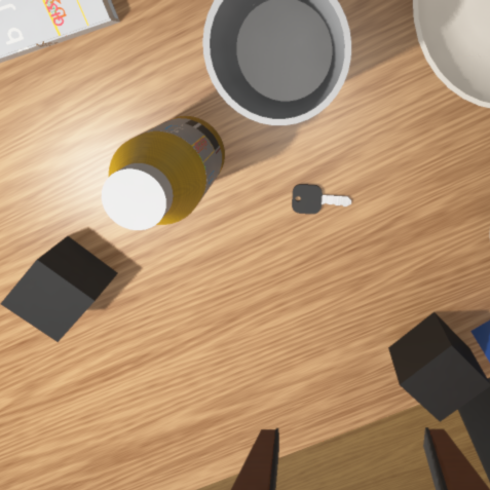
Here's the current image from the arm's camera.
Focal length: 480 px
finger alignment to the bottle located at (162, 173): 8.5 cm left; 4.1 cm up.
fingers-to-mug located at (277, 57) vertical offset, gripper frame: 9.4 cm up.
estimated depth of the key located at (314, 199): 35.1 cm.
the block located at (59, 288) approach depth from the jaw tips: 19.3 cm.
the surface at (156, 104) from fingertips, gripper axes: 11.7 cm left; 6.4 cm up; 23.9 cm forward.
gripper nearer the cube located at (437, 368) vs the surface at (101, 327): The cube located at (437, 368).
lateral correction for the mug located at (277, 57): Left.
